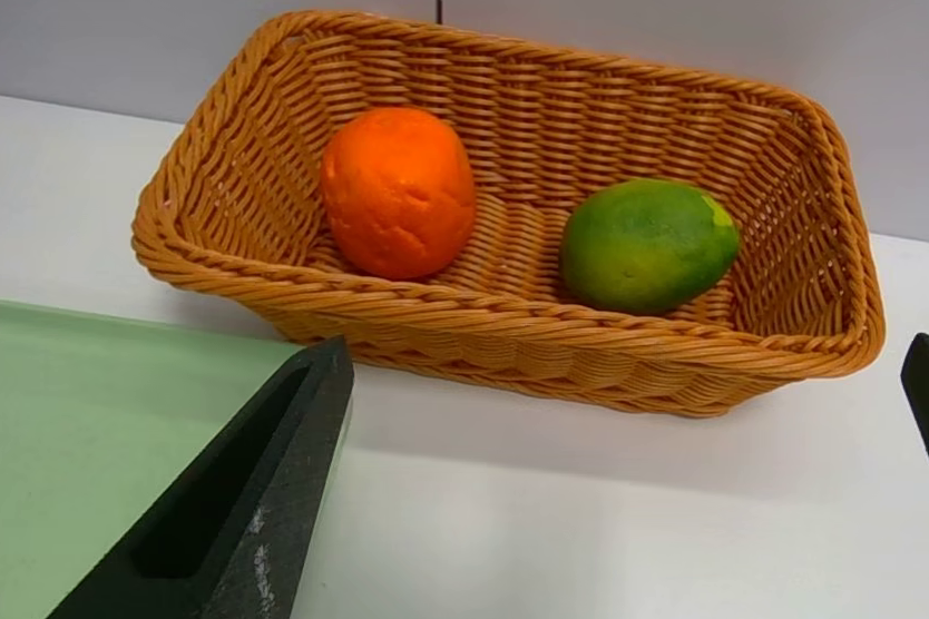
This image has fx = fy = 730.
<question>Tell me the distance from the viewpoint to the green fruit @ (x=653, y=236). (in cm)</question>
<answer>around 33.0 centimetres</answer>
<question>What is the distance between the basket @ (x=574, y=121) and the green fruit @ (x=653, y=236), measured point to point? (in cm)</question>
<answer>around 11.1 centimetres</answer>
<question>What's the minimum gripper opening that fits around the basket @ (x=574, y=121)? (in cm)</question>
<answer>around 18.1 centimetres</answer>
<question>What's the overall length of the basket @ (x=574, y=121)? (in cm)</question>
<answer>around 29.6 centimetres</answer>
